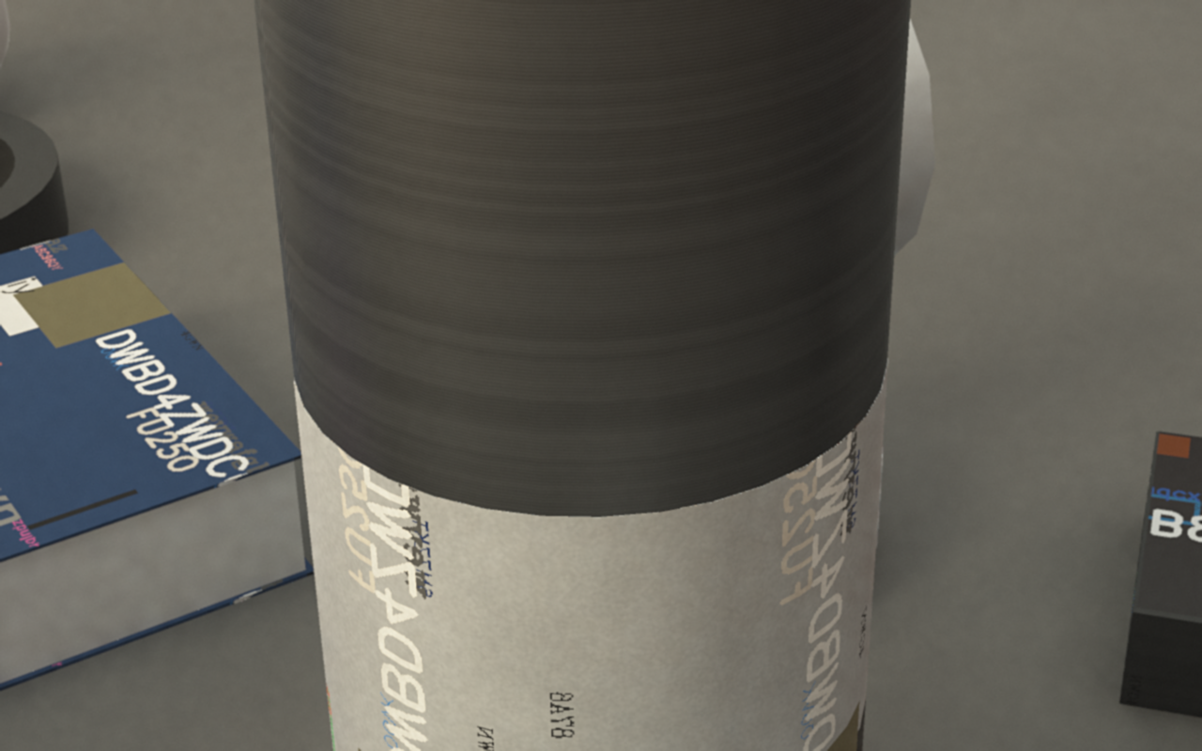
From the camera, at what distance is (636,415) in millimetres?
278

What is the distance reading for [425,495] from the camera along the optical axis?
29.1 cm

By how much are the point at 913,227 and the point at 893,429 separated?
0.361 feet

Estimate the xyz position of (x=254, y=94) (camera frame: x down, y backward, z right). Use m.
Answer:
(-0.100, -0.767, -0.123)

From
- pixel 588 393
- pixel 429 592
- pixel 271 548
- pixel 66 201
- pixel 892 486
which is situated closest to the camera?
pixel 588 393

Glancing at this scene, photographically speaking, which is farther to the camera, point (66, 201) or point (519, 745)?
point (66, 201)

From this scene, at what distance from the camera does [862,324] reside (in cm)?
29.5

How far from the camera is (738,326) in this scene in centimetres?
27.6

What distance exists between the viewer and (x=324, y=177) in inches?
10.86

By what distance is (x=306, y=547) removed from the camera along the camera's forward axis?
54.0 cm

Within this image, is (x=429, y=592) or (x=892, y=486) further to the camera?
(x=892, y=486)

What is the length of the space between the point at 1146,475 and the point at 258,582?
0.228 meters

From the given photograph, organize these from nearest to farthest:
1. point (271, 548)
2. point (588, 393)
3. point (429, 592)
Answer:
point (588, 393) < point (429, 592) < point (271, 548)

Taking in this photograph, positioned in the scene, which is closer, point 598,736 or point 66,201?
point 598,736

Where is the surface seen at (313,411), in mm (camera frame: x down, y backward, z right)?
(5, -306, -41)

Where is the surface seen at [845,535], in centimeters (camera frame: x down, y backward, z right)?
(2.3, -31.2, 3.5)

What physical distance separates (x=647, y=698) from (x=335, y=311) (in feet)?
0.230

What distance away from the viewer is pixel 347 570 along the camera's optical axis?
0.313 meters

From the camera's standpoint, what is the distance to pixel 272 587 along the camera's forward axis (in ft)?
1.724

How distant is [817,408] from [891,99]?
0.139 feet

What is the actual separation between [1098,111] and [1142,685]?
1.028 ft

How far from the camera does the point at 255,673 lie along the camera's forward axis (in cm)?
49.9

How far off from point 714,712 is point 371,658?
0.051 metres
